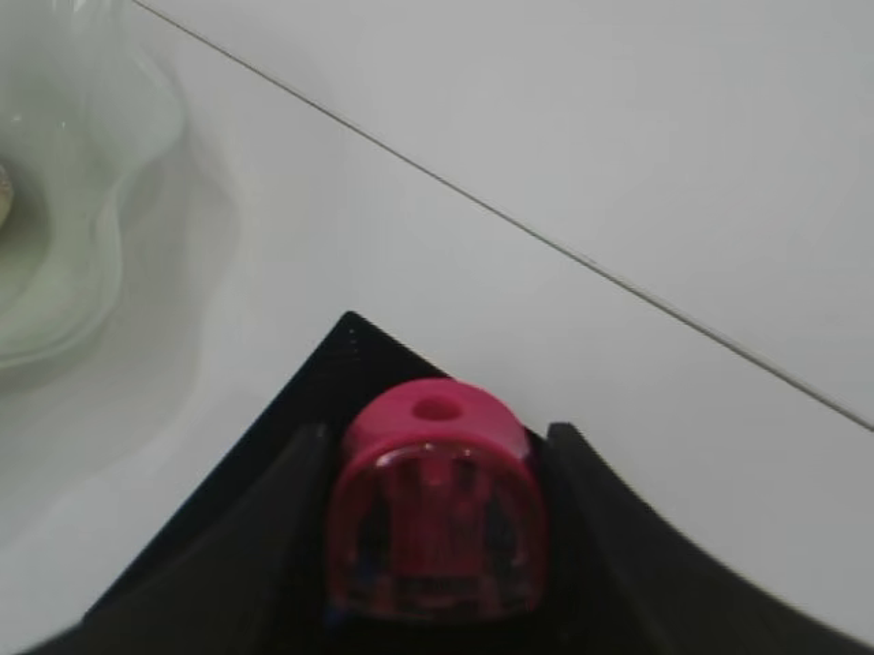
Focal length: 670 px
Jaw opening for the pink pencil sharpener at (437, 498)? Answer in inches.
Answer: 1.3 inches
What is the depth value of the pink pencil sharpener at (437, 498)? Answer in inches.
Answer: 3.9 inches
